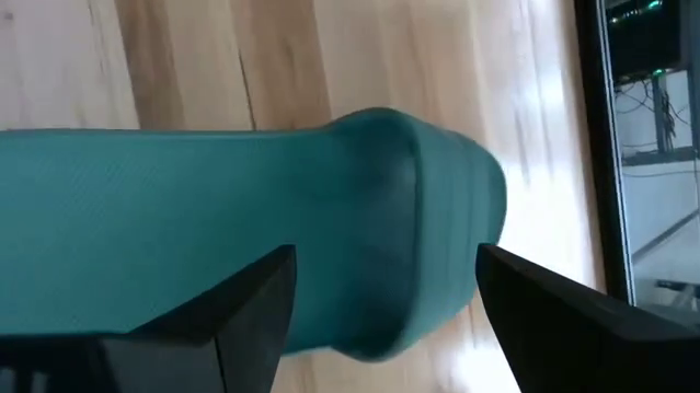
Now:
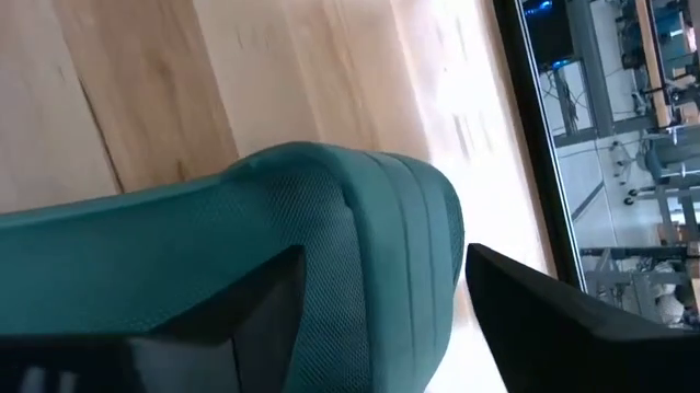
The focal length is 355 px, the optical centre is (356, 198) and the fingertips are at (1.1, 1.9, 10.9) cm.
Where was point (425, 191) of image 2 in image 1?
[475, 172]
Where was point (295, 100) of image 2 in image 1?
[378, 81]
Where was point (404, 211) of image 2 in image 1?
[453, 184]
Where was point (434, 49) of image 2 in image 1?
[504, 47]
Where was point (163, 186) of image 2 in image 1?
[279, 130]
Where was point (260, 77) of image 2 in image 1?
[354, 60]
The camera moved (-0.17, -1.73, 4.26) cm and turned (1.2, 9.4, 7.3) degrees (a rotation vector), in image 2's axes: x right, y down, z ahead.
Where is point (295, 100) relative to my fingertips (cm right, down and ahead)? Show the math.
In image 1: (378, 81)
Lens distortion: small
Corrected for the turn = (378, 81) rotated by (-1.2, -9.4, -7.3) degrees = (305, 90)
Disparity in x = 305 - 295 = 10 px
Pixels from centre = 305 - 356 = -51 px
Depth = (focal length × move right - pixels from centre × move ahead) / disparity = (355 × (-0.17) - (-51) × 4.26) / 10 = (-60.35 - (-217.26)) / 10 = 156.91 / 10 = 15.7 cm
Right of the camera = (x - centre x) × depth / focal length = (295 - 356) × 15.7 / 355 = -2.7 cm
Down from the camera = (y - centre y) × depth / focal length = (100 - 198) × 15.7 / 355 = -4.3 cm
Offset = (right, down, depth) - fingertips = (-2.7, -4.3, 15.7) - (1.1, 1.9, 10.9) = (-3.8, -6.2, 4.8) cm
Would the fingertips close on that exact spot? no
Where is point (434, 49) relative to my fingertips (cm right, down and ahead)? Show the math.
In image 1: (504, 47)
Lens distortion: small, but the parallax is too slight for a reliable depth
Depth ≈ 26.2 cm
Right of the camera = (x - centre x) × depth / focal length = (434 - 356) × 26.2 / 355 = 5.8 cm
Down from the camera = (y - centre y) × depth / focal length = (49 - 198) × 26.2 / 355 = -11.0 cm
Offset = (right, down, depth) - fingertips = (5.8, -11.0, 26.2) - (1.1, 1.9, 10.9) = (4.7, -12.9, 15.3) cm
Would the fingertips close on that exact spot? no
